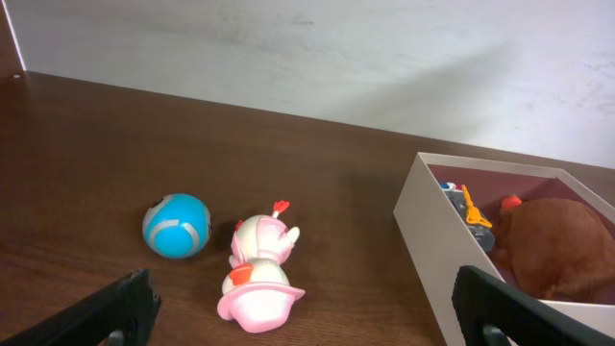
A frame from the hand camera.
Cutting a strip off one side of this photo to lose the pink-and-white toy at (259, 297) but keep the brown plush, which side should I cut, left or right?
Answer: left
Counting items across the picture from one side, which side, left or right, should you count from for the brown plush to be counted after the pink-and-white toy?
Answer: left
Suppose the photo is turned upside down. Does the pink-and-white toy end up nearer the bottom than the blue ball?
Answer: no
